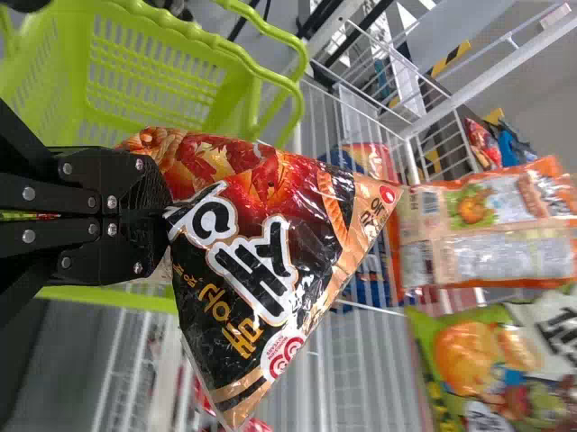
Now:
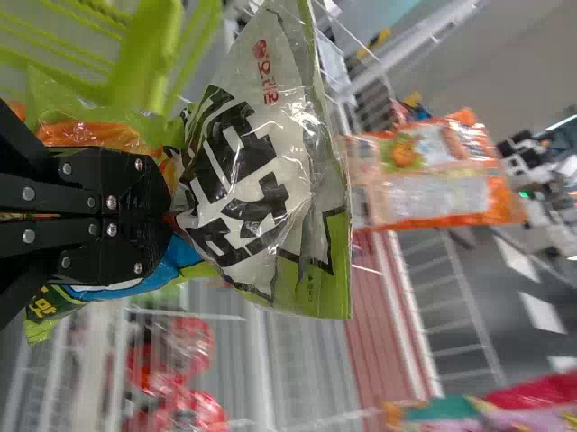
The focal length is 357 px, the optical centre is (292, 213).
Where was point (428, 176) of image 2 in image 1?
[500, 235]
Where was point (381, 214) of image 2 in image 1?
[446, 273]
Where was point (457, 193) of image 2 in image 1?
[533, 256]
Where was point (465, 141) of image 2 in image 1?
[546, 196]
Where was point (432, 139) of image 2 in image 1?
[506, 192]
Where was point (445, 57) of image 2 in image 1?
[537, 69]
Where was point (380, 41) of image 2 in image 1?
[458, 56]
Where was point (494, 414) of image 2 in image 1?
out of view
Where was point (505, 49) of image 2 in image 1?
out of view
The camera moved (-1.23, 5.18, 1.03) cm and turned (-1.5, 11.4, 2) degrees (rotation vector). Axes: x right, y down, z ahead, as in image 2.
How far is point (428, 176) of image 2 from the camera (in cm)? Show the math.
Match in image 1: (500, 235)
Lens distortion: small
With the camera's turn undone = (500, 235) rotated by (1.5, -11.4, -2) degrees = (414, 219)
Disparity in y = 219 − 176 = 43 px
Pixels from centre = 219 − 213 = 6 px
Depth = (focal length × move down − pixels from centre × move ahead) ÷ disparity = (357 × 5.18 − 6 × 1.03) ÷ 43 = (1849.26 − 6.18) ÷ 43 = 1843.08 ÷ 43 = 42.9 cm
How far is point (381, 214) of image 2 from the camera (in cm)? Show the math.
Match in image 1: (446, 273)
Lens distortion: small
With the camera's turn undone = (446, 273) rotated by (1.5, -11.4, -2) degrees = (369, 256)
Disparity in y = 256 − 214 = 42 px
Pixels from centre = 256 − 213 = 43 px
Depth = (focal length × move down − pixels from centre × move ahead) ÷ disparity = (357 × 5.18 − 43 × 1.03) ÷ 42 = (1849.26 − 44.29) ÷ 42 = 1804.97 ÷ 42 = 43.0 cm
